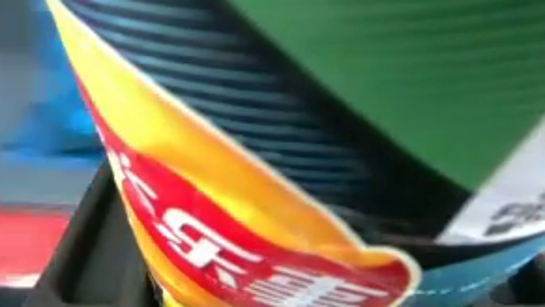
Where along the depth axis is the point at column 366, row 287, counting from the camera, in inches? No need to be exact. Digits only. 3
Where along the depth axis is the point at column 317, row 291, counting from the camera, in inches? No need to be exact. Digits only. 3
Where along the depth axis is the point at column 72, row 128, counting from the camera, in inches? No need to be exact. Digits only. 14
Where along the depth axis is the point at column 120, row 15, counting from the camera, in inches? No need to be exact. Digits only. 2
